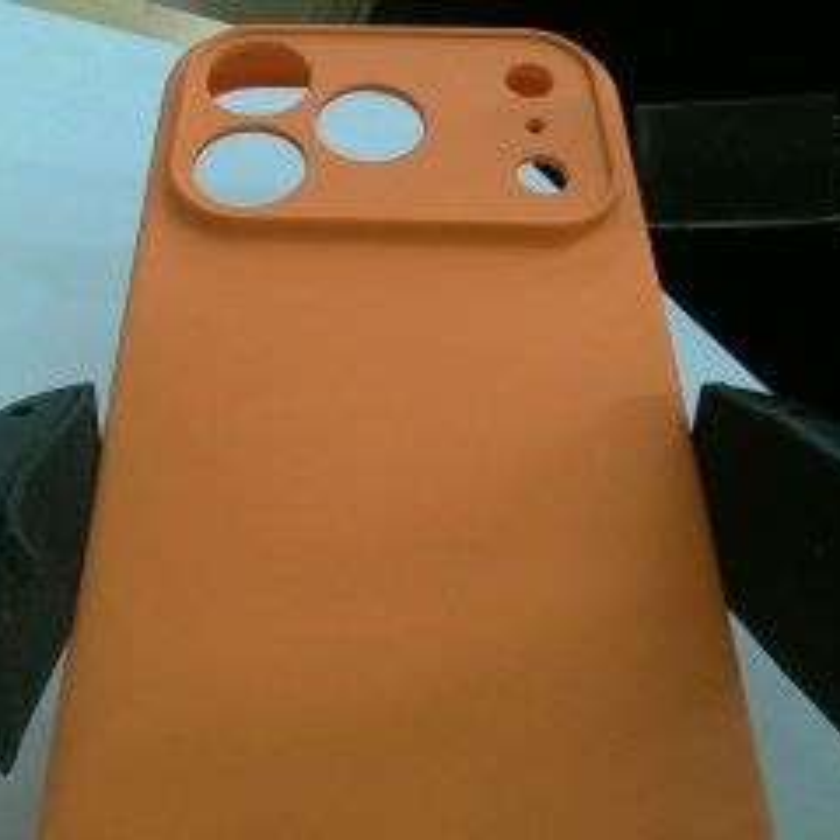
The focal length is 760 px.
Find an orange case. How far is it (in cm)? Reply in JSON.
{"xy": [400, 649], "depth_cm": 7.9}
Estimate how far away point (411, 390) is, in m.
0.09
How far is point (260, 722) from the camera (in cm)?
7.6
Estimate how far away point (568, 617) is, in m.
0.08
